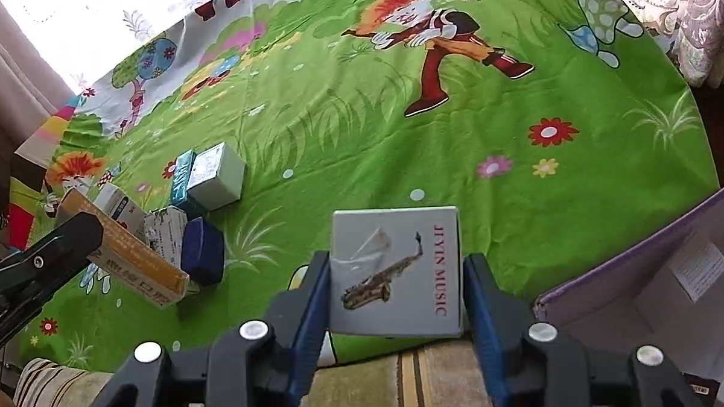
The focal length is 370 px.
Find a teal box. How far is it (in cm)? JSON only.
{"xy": [181, 200], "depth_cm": 28.9}
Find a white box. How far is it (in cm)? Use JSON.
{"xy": [215, 181], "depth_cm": 28.8}
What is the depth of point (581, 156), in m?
0.23
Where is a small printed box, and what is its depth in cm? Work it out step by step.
Pixel: (396, 263)
Edge pixels: (331, 274), (460, 271)
Apparent size = sqrt((460 - 331)**2 + (274 - 271)**2) = 129 px
True size ~ 3.9 cm
Distance from the camera = focal length * true size / apparent size = 370 * 3.9 / 129 = 11.2 cm
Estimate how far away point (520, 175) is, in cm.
24.1
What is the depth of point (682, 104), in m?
0.22
